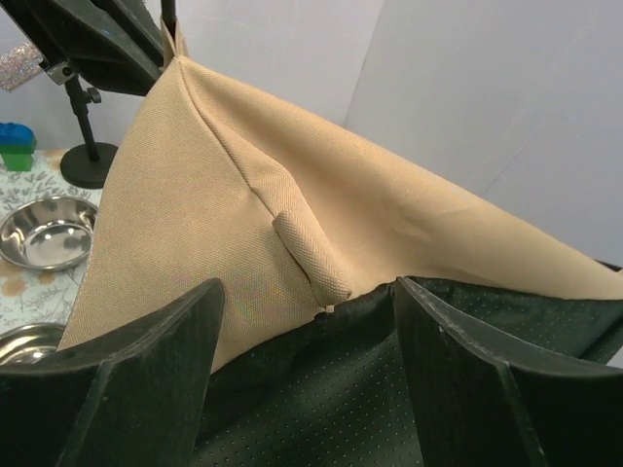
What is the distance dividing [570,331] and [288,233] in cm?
24.1

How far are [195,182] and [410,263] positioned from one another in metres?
0.15

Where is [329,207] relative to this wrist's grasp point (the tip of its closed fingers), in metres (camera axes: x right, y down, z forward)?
(0.012, -0.036, 0.072)

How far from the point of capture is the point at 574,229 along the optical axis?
0.47 meters

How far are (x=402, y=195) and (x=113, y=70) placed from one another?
0.643 ft

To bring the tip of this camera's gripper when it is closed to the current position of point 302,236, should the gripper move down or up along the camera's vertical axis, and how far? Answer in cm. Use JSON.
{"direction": "up", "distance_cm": 1.9}

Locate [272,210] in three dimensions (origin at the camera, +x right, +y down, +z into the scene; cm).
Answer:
(-1.7, -1.2, 16.3)

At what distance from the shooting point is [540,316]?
271 millimetres

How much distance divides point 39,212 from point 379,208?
0.58m

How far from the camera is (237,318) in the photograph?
0.541 ft

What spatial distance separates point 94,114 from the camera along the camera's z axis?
71.5cm

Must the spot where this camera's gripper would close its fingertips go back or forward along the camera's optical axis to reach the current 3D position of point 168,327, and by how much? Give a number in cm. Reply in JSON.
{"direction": "back", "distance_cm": 5.4}

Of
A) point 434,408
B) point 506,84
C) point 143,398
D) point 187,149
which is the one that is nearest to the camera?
point 143,398

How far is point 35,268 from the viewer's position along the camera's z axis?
54.3cm

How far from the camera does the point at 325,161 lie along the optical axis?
20.2cm

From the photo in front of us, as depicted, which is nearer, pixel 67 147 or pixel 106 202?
pixel 106 202

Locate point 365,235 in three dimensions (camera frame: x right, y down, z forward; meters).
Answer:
(0.033, -0.001, 0.237)

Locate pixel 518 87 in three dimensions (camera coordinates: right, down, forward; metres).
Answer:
(0.278, -0.203, 0.510)

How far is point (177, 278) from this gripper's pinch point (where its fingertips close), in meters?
0.06

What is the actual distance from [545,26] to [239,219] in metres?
0.51

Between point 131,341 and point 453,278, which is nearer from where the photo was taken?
point 131,341

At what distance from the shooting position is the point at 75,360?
7.0cm

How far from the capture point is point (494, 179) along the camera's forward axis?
568 millimetres

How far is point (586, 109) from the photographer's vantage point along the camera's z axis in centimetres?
44.0

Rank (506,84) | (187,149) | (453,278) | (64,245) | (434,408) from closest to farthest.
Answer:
(434,408) < (187,149) < (453,278) < (506,84) < (64,245)

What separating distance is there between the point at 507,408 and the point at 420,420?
0.06 meters

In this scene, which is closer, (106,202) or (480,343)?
(480,343)
